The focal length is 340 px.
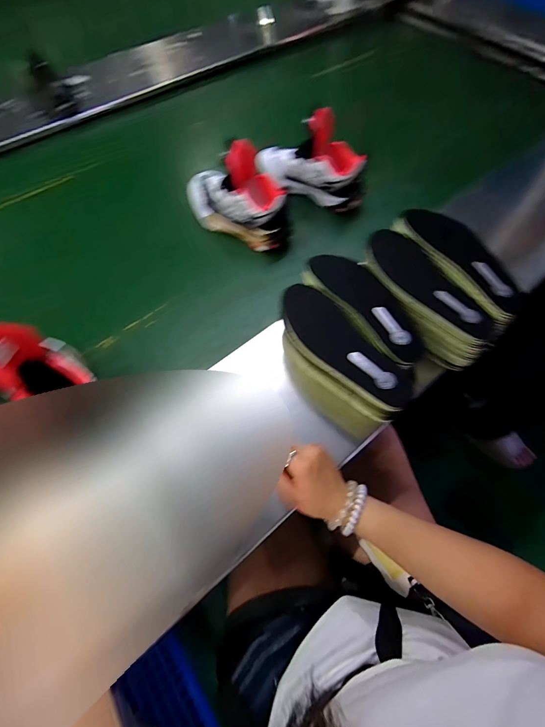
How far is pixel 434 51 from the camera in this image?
3.121 feet

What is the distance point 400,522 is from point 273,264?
0.504 metres

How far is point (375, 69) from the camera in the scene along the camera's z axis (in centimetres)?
99.7

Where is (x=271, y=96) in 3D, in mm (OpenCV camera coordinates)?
(-3, -1030, 1284)

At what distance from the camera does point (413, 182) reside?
1.068 metres

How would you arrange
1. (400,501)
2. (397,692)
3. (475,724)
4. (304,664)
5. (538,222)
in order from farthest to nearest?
(538,222), (400,501), (304,664), (397,692), (475,724)

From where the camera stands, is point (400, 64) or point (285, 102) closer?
point (400, 64)

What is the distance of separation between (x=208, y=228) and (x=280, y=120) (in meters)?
0.948

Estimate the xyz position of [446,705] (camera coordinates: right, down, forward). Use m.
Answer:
(0.122, 0.238, 0.239)

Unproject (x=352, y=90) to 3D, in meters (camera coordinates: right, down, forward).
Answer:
(0.259, -0.882, 1.070)

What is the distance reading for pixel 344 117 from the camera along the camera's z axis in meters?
1.127

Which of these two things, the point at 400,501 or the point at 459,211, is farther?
the point at 459,211

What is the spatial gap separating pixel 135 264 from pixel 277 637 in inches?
26.08

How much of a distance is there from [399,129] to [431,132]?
107 millimetres

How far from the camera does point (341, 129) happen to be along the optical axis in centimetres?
115.0

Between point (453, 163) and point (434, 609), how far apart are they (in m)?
1.072

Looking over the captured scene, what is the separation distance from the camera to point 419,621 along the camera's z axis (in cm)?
41.7

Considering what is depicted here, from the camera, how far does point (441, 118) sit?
3.028 feet

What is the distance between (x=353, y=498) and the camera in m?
0.409

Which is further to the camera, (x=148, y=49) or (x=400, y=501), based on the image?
(x=148, y=49)

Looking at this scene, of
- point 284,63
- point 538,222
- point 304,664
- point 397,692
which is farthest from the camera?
point 284,63

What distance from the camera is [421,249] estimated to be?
505mm

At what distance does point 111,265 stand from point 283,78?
3.568 feet
